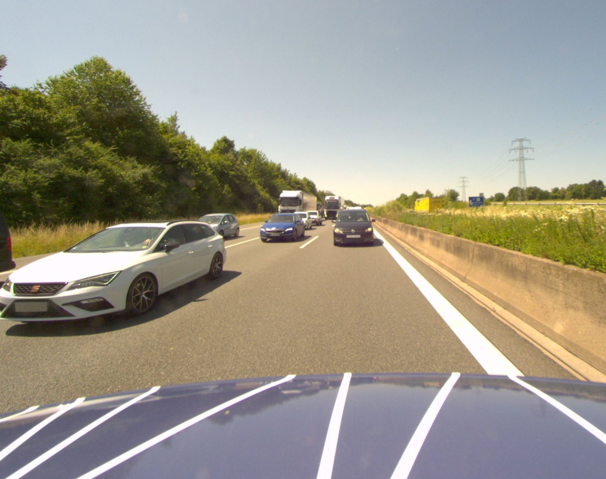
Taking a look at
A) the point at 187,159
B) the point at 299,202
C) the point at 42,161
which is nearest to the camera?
the point at 42,161

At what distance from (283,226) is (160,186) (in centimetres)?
1608

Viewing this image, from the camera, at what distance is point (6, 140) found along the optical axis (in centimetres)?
2075

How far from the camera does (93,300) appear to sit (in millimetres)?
4831

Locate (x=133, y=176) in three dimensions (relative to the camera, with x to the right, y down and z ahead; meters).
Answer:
(-12.17, -4.77, 25.36)

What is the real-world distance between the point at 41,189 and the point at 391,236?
19.6 metres

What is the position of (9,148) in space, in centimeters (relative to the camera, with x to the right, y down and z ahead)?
(-1545, -500, 1933)

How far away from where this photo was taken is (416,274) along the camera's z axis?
26.2ft

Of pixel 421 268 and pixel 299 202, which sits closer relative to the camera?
pixel 421 268

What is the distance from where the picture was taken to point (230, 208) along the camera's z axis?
49301 mm

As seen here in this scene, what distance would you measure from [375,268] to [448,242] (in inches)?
83.2

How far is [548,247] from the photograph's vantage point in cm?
481

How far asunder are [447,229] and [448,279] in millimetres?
1707

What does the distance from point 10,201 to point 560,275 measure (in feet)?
77.0

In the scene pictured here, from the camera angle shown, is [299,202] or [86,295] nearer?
[86,295]

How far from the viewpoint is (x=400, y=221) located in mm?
17259

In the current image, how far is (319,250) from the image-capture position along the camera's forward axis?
13.5 metres

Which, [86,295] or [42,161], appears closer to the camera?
[86,295]

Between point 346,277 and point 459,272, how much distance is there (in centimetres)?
268

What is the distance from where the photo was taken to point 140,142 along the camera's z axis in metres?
30.3

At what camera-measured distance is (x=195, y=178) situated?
116 ft

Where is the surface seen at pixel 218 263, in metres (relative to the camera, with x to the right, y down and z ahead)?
(-1.94, 0.55, 8.10)

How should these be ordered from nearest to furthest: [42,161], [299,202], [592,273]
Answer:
[592,273] < [42,161] < [299,202]
